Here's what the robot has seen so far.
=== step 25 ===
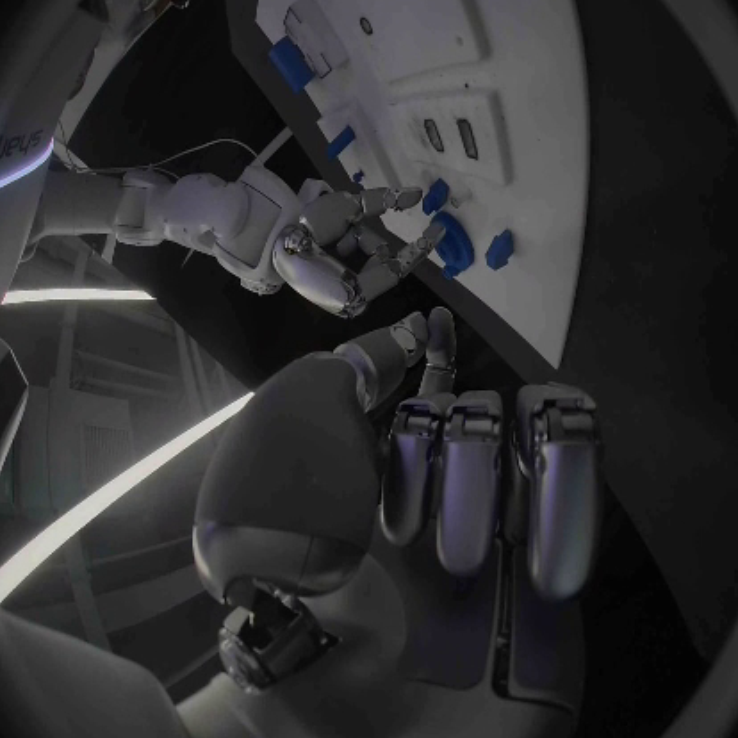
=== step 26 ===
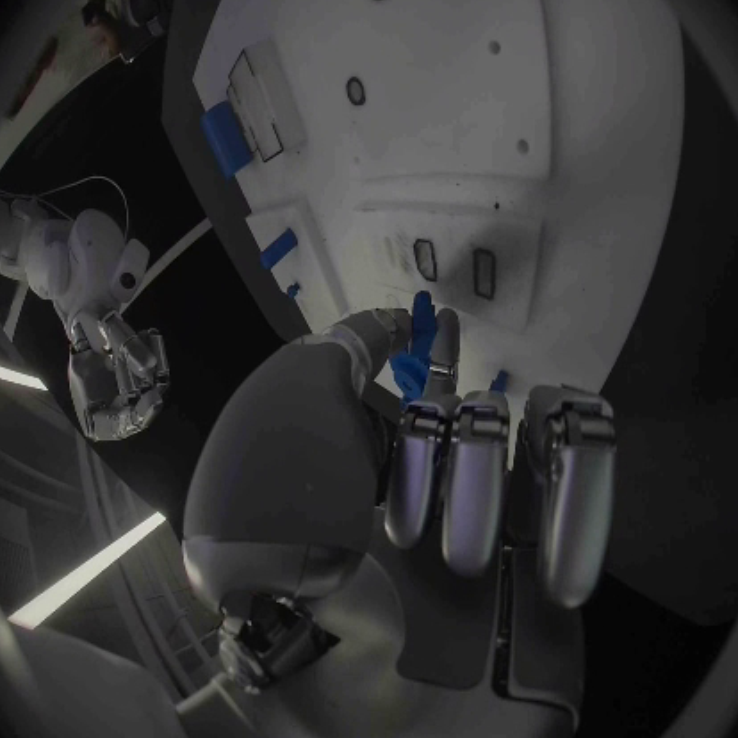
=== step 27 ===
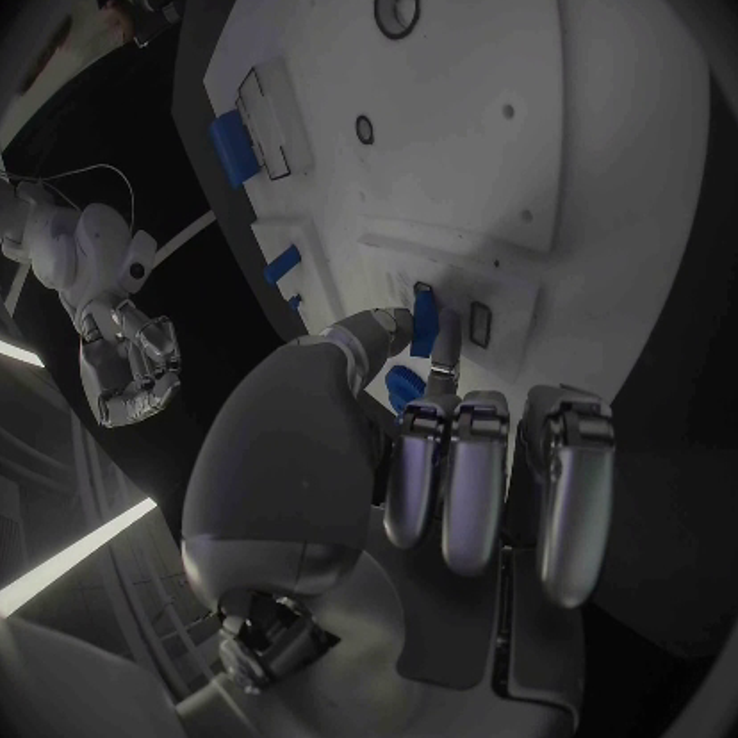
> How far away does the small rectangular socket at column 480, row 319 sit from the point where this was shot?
4.5 in
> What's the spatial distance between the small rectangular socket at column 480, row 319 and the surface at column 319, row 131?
5.3 in
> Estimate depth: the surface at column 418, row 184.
3.8 in
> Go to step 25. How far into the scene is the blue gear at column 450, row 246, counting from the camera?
9.4 in
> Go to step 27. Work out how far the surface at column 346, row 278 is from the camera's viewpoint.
8.2 in
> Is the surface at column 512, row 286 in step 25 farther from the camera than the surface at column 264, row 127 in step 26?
yes
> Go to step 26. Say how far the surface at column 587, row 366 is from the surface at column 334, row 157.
7.2 in
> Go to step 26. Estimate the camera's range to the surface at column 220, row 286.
45.0 in
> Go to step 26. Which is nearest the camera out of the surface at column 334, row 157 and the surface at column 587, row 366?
the surface at column 587, row 366
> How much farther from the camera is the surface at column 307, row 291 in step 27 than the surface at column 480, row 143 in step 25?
5.8 in
